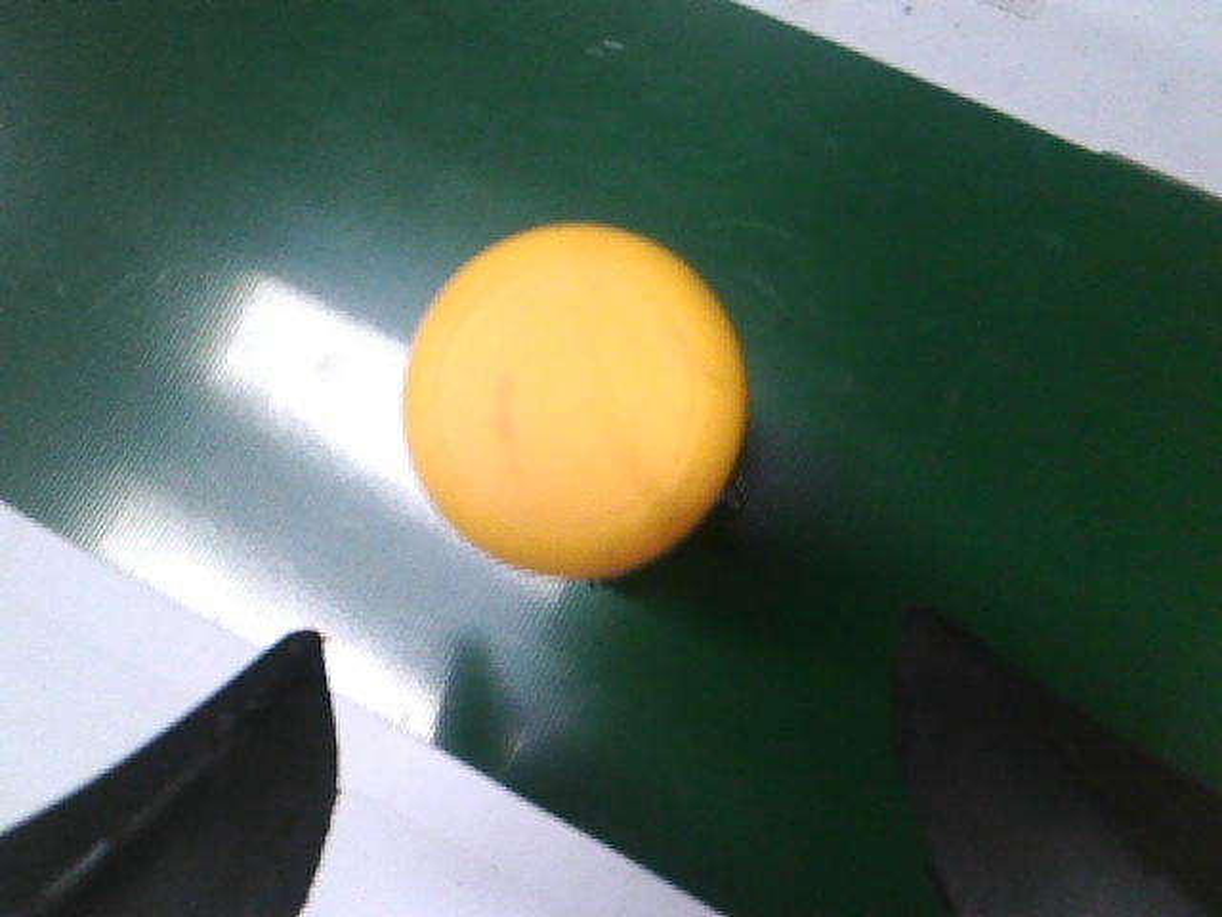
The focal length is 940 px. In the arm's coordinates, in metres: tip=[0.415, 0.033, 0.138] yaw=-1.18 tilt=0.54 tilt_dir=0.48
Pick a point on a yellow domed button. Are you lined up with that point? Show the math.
Yellow domed button: pixel (575, 402)
Going straight down, the gripper lands at: (643, 667)
Gap right in the picture ≈ -0.005 m
Gap up in the picture ≈ 0.033 m
Picture right, in the arm's axes = (cos(yaw), sin(yaw)) = (cos(-1.18), sin(-1.18)) = (0.381, -0.925)
Picture up, in the arm's axes = (-sin(yaw), cos(yaw)) = (0.925, 0.381)
Move = gap right · picture right + gap up · picture up = -0.005 · (0.381, -0.925) + 0.033 · (0.925, 0.381) = (0.029, 0.017) m
Target = tip + move = (0.415, 0.033) + (0.029, 0.017) = (0.444, 0.050) m
Length of the move = √(0.029² + 0.017²) = 0.034 m
Lined up (within 0.02 m)? 0.034 ≥ 0.02, so no
